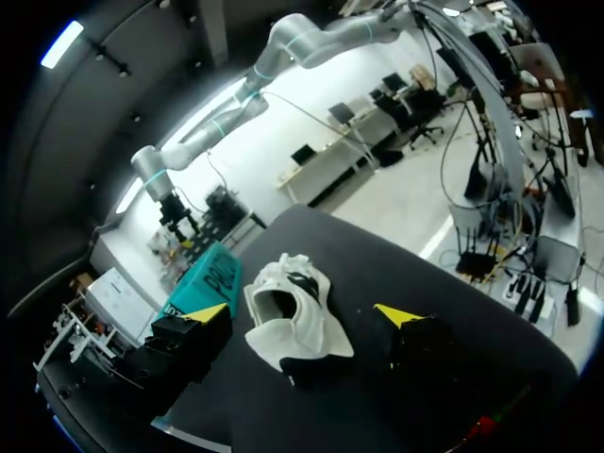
Using depth, how far is point column 275, row 73 from point column 167, row 292?
Options: 0.5 m | 3.9 m | 2.0 m | 1.0 m
3.9 m
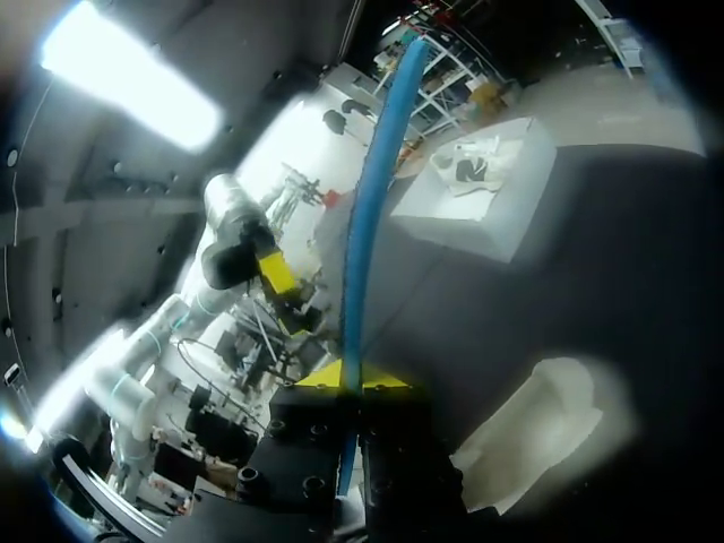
Using depth, how far is point column 395, row 230 from point column 368, row 143?
Options: 4.2 m | 8.4 m
4.2 m
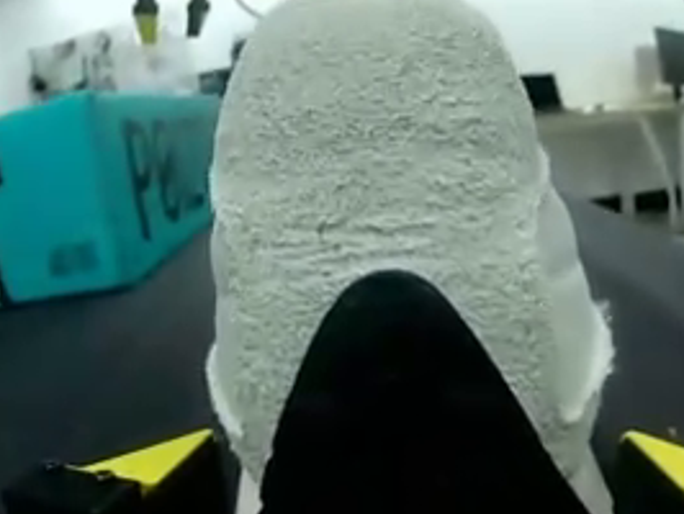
Using depth, how far is point column 194, row 196 from point column 16, row 258?
Options: 1.1 m | 0.1 m | 0.5 m | 0.2 m
0.2 m
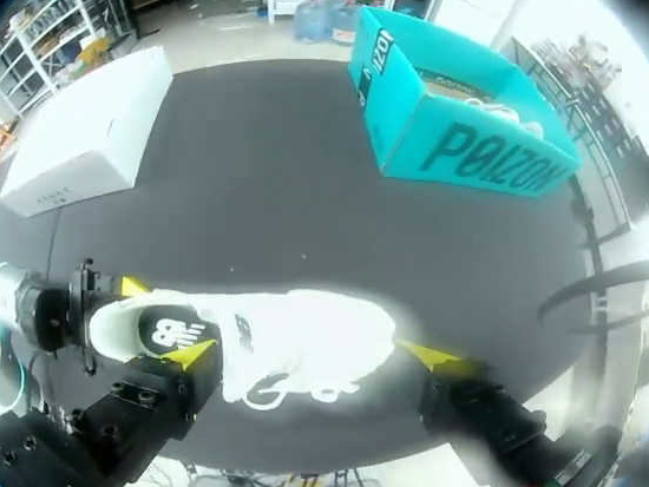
Using depth, how far is point column 384, row 153 from point column 361, row 318?
Options: 0.2 m | 0.1 m
0.2 m
